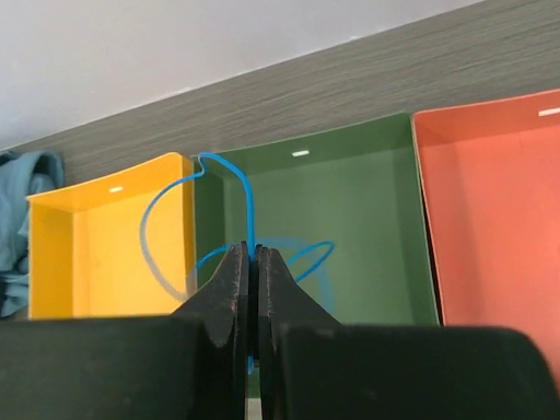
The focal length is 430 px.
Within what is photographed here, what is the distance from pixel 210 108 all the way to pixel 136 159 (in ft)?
0.334

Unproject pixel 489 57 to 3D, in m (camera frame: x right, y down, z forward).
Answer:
(0.176, -0.129, 0.363)

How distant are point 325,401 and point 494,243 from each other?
33.9cm

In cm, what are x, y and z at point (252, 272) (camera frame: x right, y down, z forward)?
(-0.8, 1.7, 11.6)

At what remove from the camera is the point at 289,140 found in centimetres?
33.9

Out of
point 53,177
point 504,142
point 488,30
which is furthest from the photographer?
point 53,177

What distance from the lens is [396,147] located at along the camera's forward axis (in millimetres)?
366

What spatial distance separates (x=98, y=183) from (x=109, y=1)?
0.526ft

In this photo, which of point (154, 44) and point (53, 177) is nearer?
point (154, 44)

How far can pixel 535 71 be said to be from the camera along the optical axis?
1.142 feet

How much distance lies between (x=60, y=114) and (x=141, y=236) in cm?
18.3

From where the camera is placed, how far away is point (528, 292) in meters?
0.315

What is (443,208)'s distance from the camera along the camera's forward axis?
347mm

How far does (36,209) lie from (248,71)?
0.260m

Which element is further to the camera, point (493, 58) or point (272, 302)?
point (493, 58)

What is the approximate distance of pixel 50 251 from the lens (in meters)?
0.435

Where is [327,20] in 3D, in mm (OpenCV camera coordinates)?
(42, -168, 379)

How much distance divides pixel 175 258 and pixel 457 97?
0.976 feet

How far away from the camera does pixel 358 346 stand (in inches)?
1.32

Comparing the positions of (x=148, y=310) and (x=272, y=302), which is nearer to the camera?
(x=272, y=302)

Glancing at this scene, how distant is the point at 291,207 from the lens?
0.393 meters

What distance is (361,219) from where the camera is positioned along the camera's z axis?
0.369 metres

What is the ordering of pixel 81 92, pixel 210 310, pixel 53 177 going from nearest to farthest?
1. pixel 210 310
2. pixel 81 92
3. pixel 53 177
